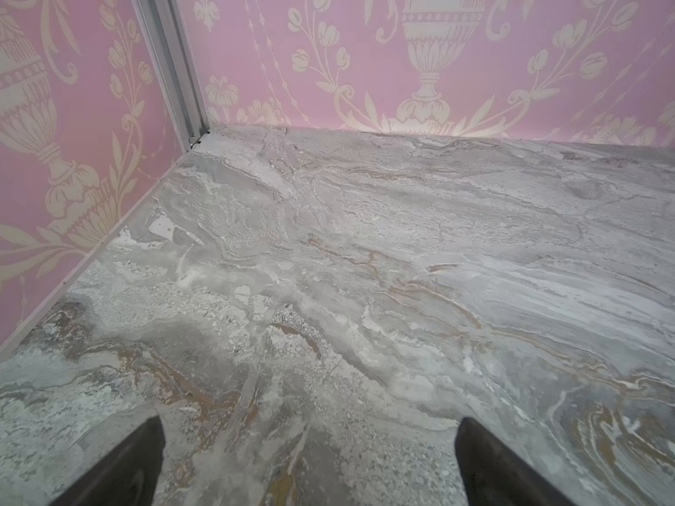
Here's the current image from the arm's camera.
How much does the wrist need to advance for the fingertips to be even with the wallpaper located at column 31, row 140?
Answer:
21.4cm
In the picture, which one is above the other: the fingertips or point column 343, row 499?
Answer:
the fingertips
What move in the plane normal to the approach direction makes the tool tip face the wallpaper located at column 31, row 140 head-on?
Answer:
23.3cm left, 6.1cm up
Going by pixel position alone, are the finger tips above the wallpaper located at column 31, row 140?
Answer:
no
